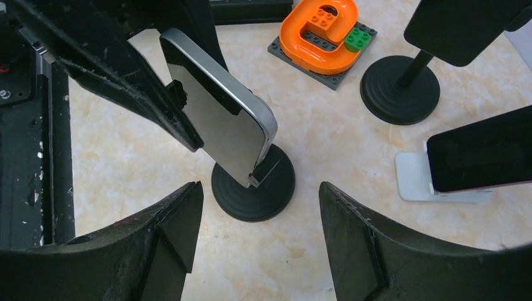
1. Along the approach axis, how far is the orange toy ahead of the jaws? Report lengths in cm.
34.8 cm
2. fingers to the white stand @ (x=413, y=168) how far
Report lengths in cm.
29.2 cm
3. Give the horizontal offset in the image from the fingertips to the orange toy. Report lengths in cm.
right: 7.5 cm
4. Give the along-axis distance from the fingertip plane to the black phone @ (x=479, y=153). Report lengths in cm.
9.7 cm
5. Is the black phone @ (x=479, y=153) to the gripper's left or to its right?
right
